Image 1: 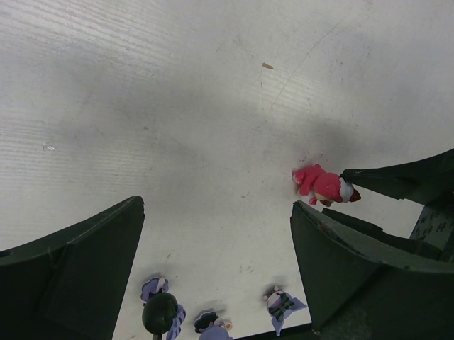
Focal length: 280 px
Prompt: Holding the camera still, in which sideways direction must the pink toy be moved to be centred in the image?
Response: Left.

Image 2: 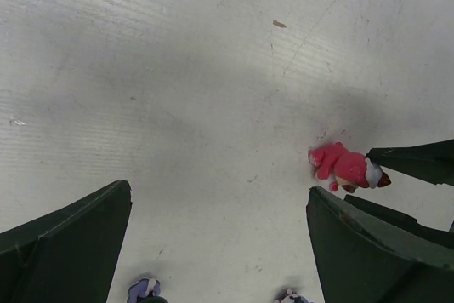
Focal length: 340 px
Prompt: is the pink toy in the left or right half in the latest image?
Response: Right.

